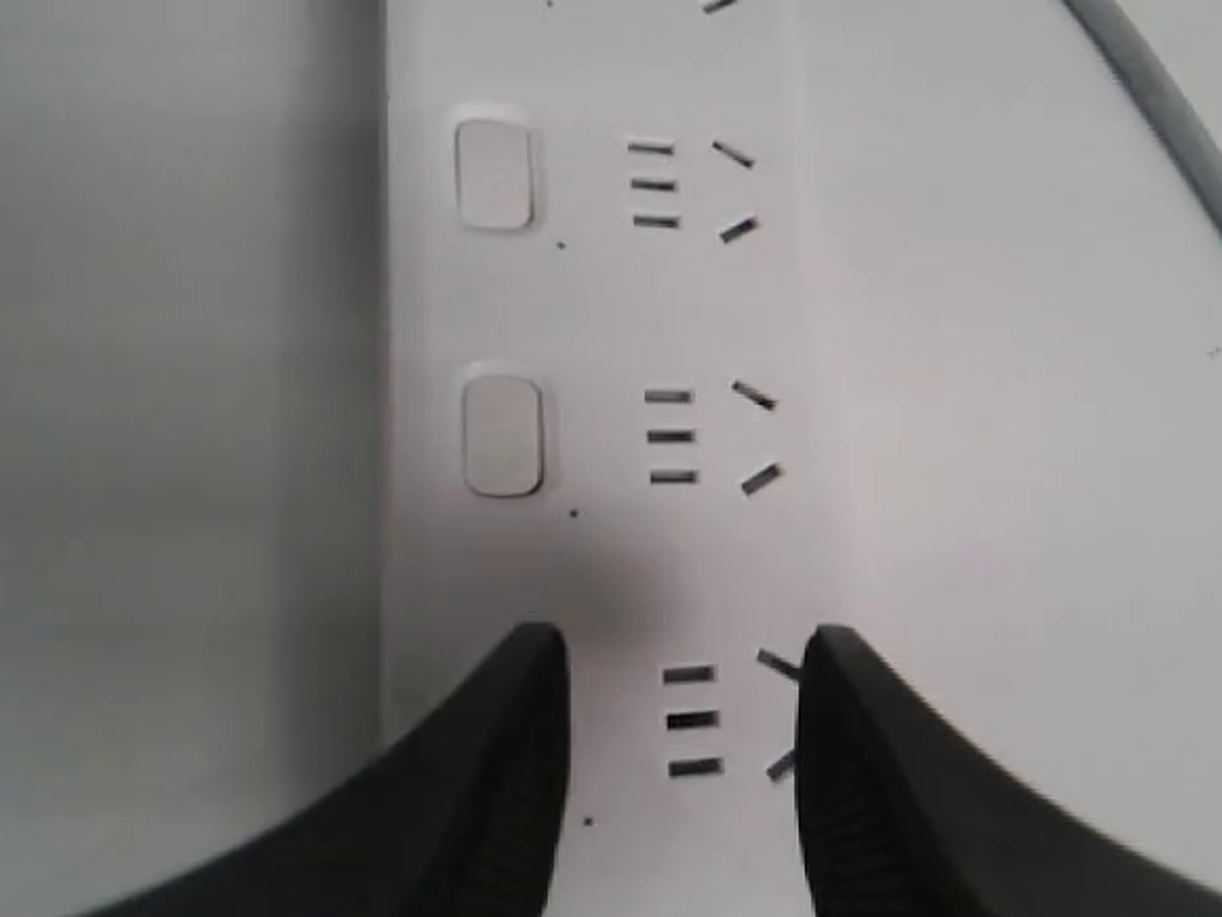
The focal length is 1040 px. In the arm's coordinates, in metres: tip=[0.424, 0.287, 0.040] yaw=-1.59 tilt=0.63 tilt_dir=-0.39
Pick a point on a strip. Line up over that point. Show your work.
Strip: pixel (1121, 43)
Spot straight below the gripper: (627, 744)
Gap right in the image ~ 0.120 m
Gap up in the image ~ 0.156 m
Image right, in the arm's axes = (cos(yaw), sin(yaw)) = (cos(-1.59), sin(-1.59)) = (-0.019, -1.000)
Image up, in the arm's axes = (-sin(yaw), cos(yaw)) = (1.000, -0.019)
Move = gap right * image right + gap up * image up = 0.120 * (-0.019, -1.000) + 0.156 * (1.000, -0.019) = (0.154, -0.123) m
Goal = tip + move = (0.424, 0.287) + (0.154, -0.123) = (0.578, 0.164) m
Length of the move = sqrt(0.154**2 + (-0.123)**2) = 0.197 m
Lined up to begin with (within 0.02 m)? 0.197 >= 0.02, so no
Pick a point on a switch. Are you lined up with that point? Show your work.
Switch: pixel (494, 159)
Spot straight below the gripper: (627, 744)
Gap right in the image ~ -0.024 m
Gap up in the image ~ 0.088 m
Image right, in the arm's axes = (cos(yaw), sin(yaw)) = (cos(-1.59), sin(-1.59)) = (-0.019, -1.000)
Image up, in the arm's axes = (-sin(yaw), cos(yaw)) = (1.000, -0.019)
Move = gap right * image right + gap up * image up = -0.024 * (-0.019, -1.000) + 0.088 * (1.000, -0.019) = (0.088, 0.022) m
Goal = tip + move = (0.424, 0.287) + (0.088, 0.022) = (0.512, 0.309) m
Length of the move = sqrt(0.088**2 + 0.022**2) = 0.091 m
Lined up (within 0.02 m)? 0.091 >= 0.02, so no
